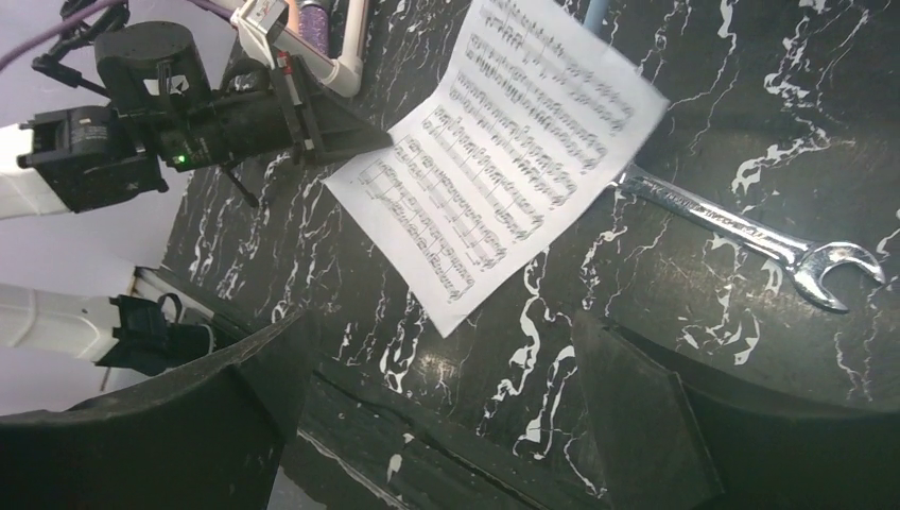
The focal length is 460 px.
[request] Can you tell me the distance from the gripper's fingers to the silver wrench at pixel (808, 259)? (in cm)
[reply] 28
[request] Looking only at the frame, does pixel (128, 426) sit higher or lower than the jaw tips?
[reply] Lower.
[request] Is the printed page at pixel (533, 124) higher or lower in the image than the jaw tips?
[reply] Higher.
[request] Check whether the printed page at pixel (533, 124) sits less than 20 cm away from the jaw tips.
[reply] Nope.
